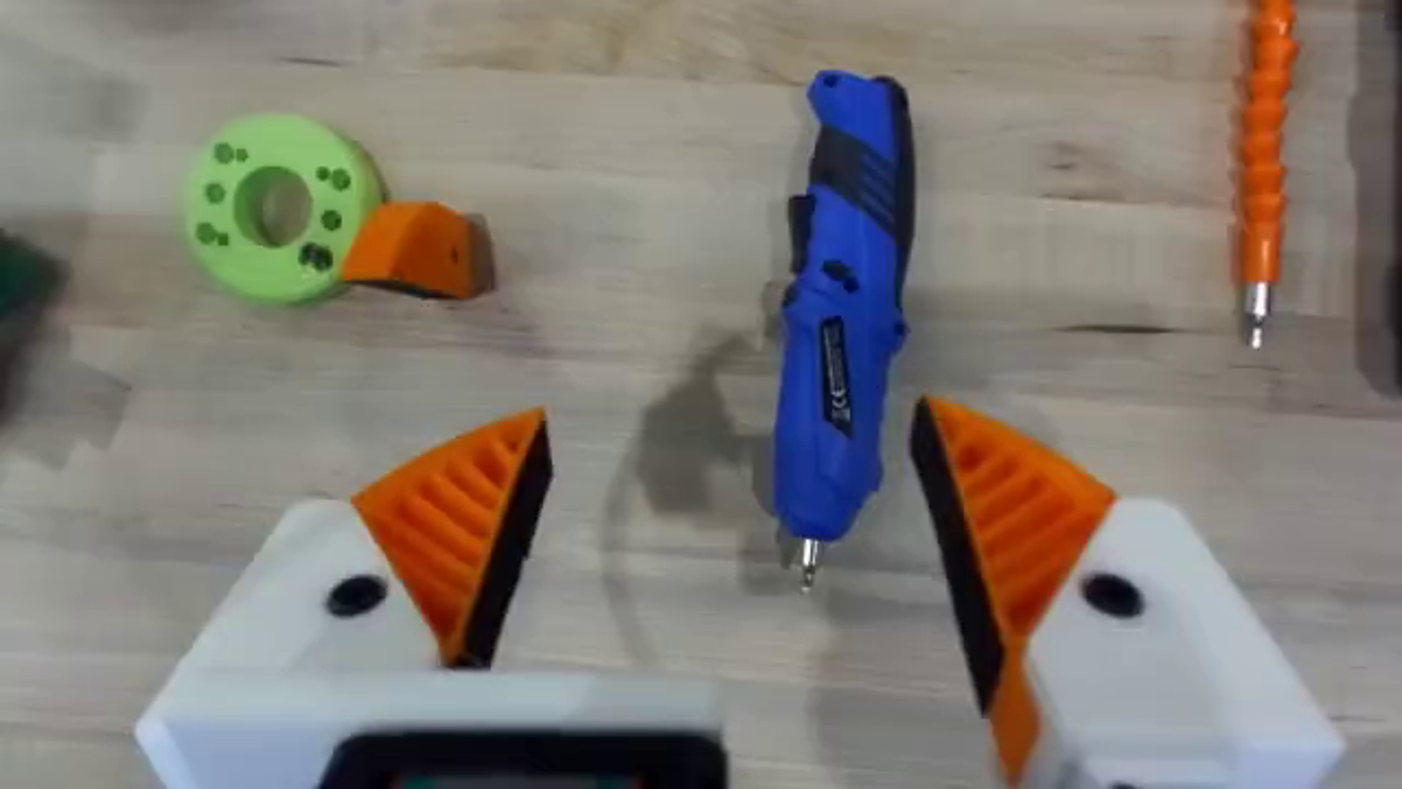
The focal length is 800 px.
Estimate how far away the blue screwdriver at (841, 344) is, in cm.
34.5
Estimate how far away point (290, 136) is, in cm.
37.3
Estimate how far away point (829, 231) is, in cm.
34.4
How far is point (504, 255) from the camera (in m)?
0.39
